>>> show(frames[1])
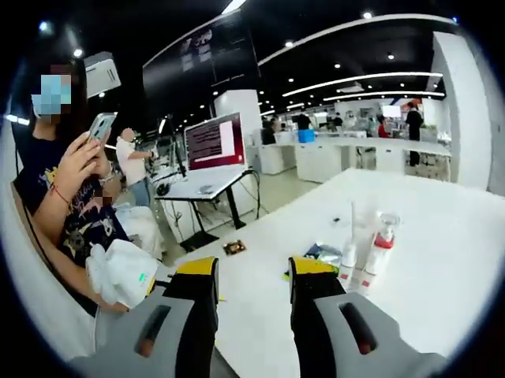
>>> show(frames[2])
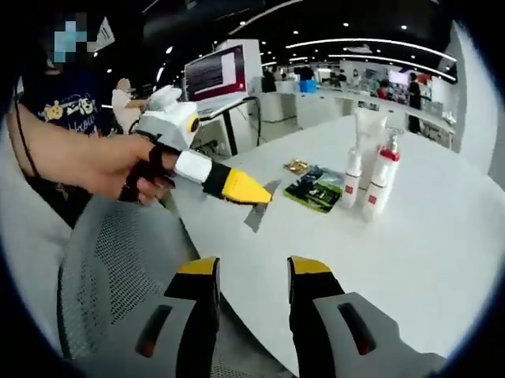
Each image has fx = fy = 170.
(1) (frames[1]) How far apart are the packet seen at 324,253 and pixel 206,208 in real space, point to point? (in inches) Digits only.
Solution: 89.6
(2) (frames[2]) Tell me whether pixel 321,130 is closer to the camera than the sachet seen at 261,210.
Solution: nope
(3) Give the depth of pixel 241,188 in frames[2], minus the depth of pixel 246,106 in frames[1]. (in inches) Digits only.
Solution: -166.3
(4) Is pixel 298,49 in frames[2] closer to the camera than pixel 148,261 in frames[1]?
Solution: nope
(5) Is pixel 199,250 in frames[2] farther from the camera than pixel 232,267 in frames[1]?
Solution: nope
